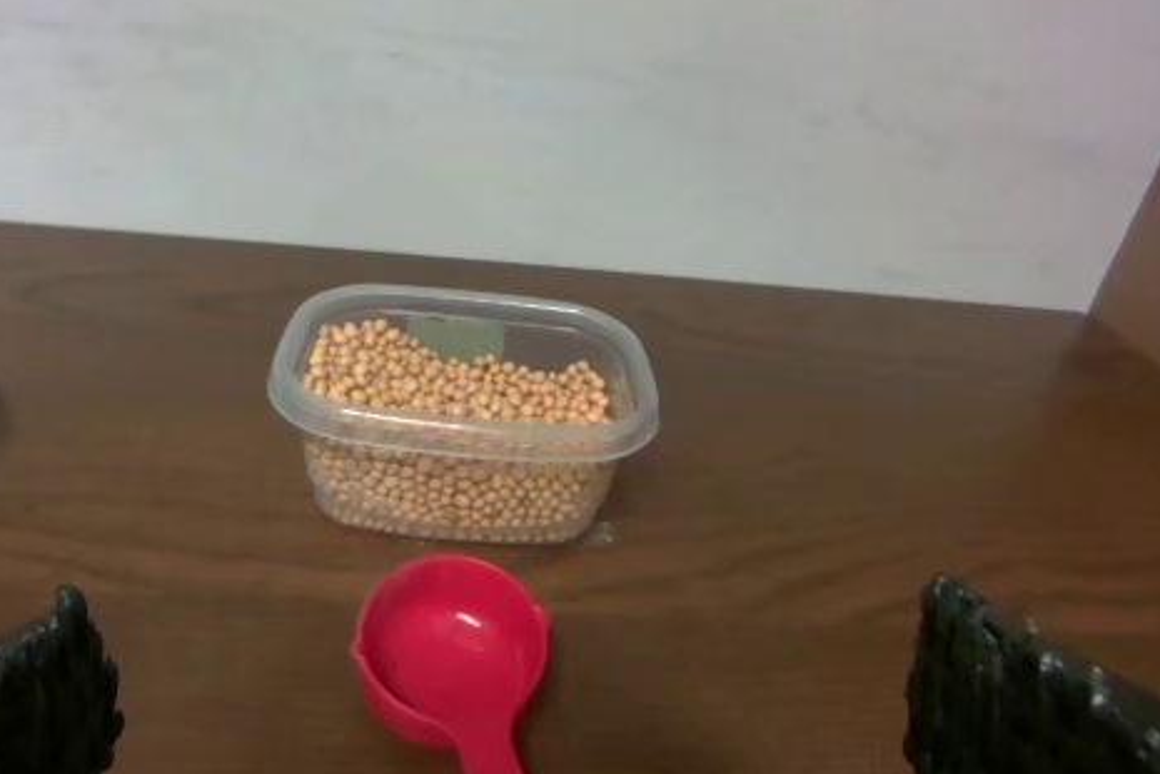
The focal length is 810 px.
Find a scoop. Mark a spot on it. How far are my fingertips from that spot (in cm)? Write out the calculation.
Where the fingertips would meet: pixel (494, 685), depth ≈ 9.5 cm
Scoop: pixel (450, 632), depth ≈ 28.9 cm
Ahead = object depth - fingertip depth = 28.9 - 9.5 = 19.4 cm
Right of the fingertips ≈ -1.6 cm
Down from the fingertips ≈ 5.3 cm
Distance = √(ahead² + right² + down²) = √(19.4² + (-1.6)² + 5.3²) = 20.2 cm
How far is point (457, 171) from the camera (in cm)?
59.0
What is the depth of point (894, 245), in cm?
64.4
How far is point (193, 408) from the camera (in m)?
0.417
